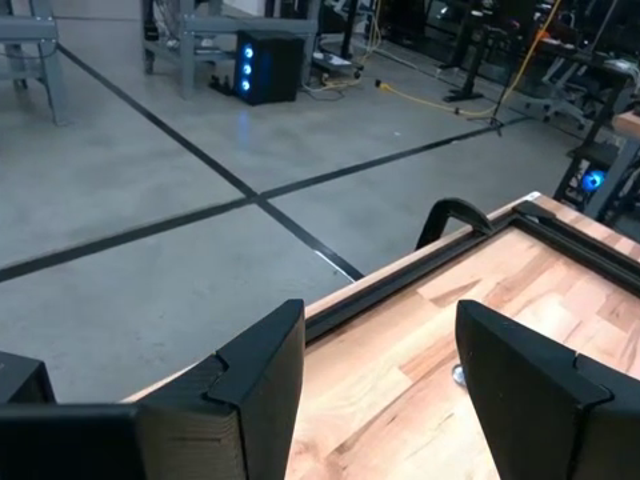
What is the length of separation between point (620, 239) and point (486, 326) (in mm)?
847

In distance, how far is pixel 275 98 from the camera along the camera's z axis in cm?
342.3

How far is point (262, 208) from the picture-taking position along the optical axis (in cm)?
218.7

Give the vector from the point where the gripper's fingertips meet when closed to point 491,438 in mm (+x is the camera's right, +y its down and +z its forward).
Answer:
(19, 20, -24)

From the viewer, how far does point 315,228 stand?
2131mm

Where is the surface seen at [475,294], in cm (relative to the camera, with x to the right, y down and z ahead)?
(20.4, 7.1, 55.4)

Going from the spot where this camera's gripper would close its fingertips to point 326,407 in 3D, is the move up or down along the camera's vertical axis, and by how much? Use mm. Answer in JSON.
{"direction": "down", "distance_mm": 130}

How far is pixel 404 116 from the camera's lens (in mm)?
3733

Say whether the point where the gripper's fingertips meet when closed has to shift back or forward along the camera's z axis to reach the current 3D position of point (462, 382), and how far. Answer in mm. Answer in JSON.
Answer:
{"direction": "forward", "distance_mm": 324}

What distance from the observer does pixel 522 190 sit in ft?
9.630

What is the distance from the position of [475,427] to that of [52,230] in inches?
74.37

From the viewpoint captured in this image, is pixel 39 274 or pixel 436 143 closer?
pixel 39 274

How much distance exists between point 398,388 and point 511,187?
112.28 inches

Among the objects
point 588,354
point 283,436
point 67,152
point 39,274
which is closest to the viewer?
point 283,436

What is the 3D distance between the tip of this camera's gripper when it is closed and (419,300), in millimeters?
433

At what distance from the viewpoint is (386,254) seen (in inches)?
80.74

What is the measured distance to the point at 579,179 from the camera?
235.9cm

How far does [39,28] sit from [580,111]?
4.670m

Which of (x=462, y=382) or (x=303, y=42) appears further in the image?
(x=303, y=42)

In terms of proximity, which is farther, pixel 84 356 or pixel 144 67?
pixel 144 67

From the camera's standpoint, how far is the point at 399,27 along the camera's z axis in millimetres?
5414

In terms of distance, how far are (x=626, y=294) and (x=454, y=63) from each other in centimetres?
505.9

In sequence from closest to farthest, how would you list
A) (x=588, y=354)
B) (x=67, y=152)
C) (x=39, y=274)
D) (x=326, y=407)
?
(x=326, y=407), (x=588, y=354), (x=39, y=274), (x=67, y=152)

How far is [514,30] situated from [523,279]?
151.30 inches

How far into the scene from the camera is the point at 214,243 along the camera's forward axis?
190.5 centimetres

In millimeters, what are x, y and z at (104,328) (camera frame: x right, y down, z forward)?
(-709, 293, 1454)

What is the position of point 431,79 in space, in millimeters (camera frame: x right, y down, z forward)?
(1295, -1861, 4950)
